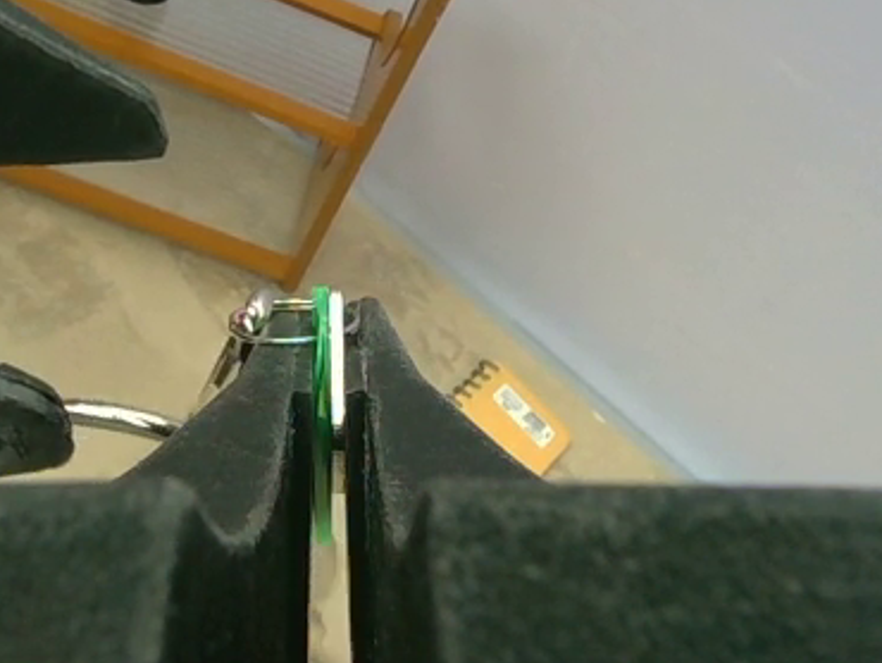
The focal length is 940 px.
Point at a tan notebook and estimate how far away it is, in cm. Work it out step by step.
Pixel: (494, 394)
Endpoints: (470, 373), (556, 459)
Size in pixels = sqrt((556 - 470)^2 + (459 - 373)^2) = 122 px
Real size ≈ 8.5 cm
Depth = focal length * real size / size in pixels = 940 * 8.5 / 122 = 65.5 cm
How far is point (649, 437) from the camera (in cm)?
72.5
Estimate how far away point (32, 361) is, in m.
0.582
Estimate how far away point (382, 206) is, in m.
0.792
